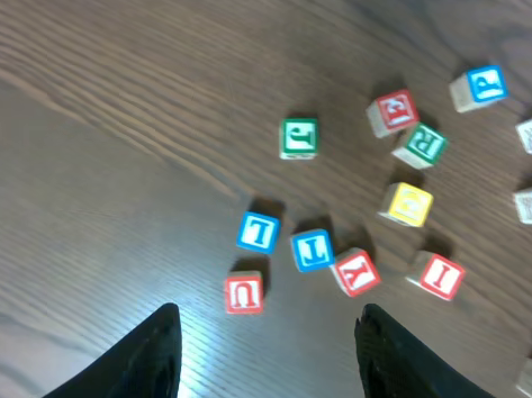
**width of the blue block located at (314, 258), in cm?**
3.2 centimetres.

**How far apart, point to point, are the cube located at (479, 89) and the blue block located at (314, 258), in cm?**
20.7 centimetres.

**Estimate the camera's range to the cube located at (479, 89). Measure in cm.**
31.8 centimetres.

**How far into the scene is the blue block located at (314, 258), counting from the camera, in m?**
0.308 metres.

